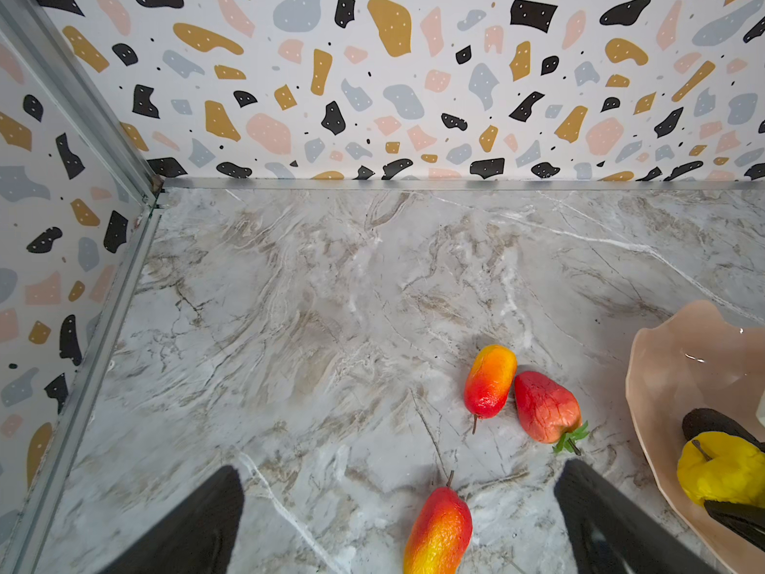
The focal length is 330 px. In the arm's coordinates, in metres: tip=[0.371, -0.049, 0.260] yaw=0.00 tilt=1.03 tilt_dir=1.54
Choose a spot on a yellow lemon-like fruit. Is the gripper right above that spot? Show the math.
Yellow lemon-like fruit: pixel (740, 475)
Spot straight below the gripper: (381, 507)
Error right in the picture ≈ 0.281 m
Error up in the picture ≈ 0.016 m
Picture right, in the arm's axes = (cos(yaw), sin(yaw)) = (cos(0.00), sin(0.00)) = (1.000, 0.000)
Picture up, in the arm's axes = (-sin(yaw), cos(yaw)) = (0.000, 1.000)
Move = error right · picture right + error up · picture up = 0.281 · (1.000, 0.000) + 0.016 · (0.000, 1.000) = (0.281, 0.016) m
New position = tip + move = (0.371, -0.049) + (0.281, 0.016) = (0.652, -0.033) m
Distance to move = √(0.281² + 0.016²) = 0.281 m
Lined up (within 0.02 m)? 0.281 ≥ 0.02, so no
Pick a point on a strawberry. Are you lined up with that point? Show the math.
Strawberry: pixel (549, 407)
Spot straight below the gripper: (381, 507)
Error right in the picture ≈ 0.159 m
Error up in the picture ≈ 0.075 m
Picture right, in the arm's axes = (cos(yaw), sin(yaw)) = (cos(0.00), sin(0.00)) = (1.000, 0.000)
Picture up, in the arm's axes = (-sin(yaw), cos(yaw)) = (0.000, 1.000)
Move = error right · picture right + error up · picture up = 0.159 · (1.000, 0.000) + 0.075 · (0.000, 1.000) = (0.159, 0.075) m
New position = tip + move = (0.371, -0.049) + (0.159, 0.075) = (0.530, 0.026) m
Distance to move = √(0.159² + 0.075²) = 0.176 m
Lined up (within 0.02 m)? 0.176 ≥ 0.02, so no
